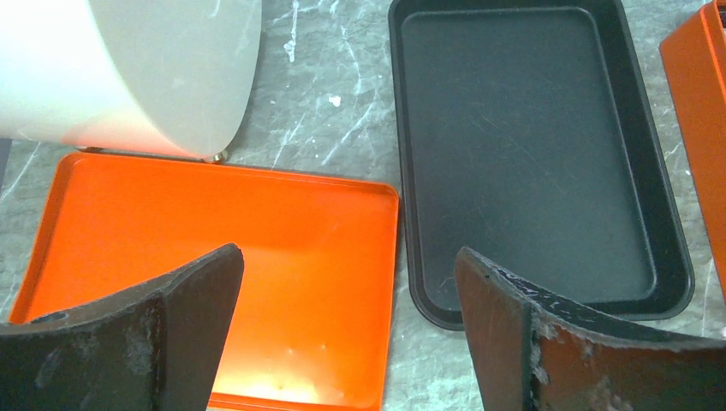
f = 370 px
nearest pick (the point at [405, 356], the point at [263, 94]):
The point at [405, 356].
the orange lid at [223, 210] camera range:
34.6 centimeters.
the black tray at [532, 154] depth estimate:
36.0 centimeters.
